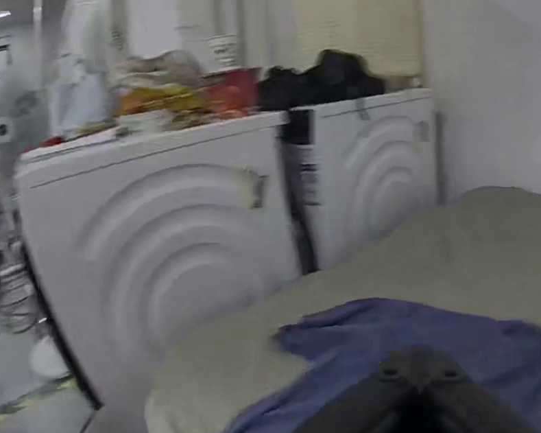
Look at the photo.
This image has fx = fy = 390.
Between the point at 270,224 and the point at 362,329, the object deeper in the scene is the point at 270,224.
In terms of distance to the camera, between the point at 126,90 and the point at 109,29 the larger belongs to the point at 109,29.
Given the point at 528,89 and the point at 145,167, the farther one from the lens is the point at 528,89.
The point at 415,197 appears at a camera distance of 1.204 m.
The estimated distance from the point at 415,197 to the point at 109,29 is 2.282 m.
